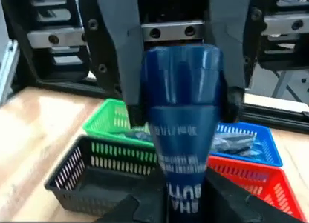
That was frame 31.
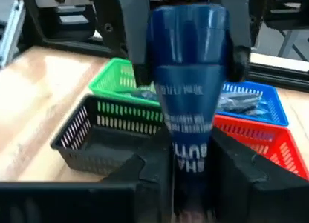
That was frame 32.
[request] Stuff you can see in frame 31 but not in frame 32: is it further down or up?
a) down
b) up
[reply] b) up
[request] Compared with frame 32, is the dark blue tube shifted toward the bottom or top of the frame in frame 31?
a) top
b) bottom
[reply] b) bottom
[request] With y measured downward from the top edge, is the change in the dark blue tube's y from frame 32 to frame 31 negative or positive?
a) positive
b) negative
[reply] a) positive
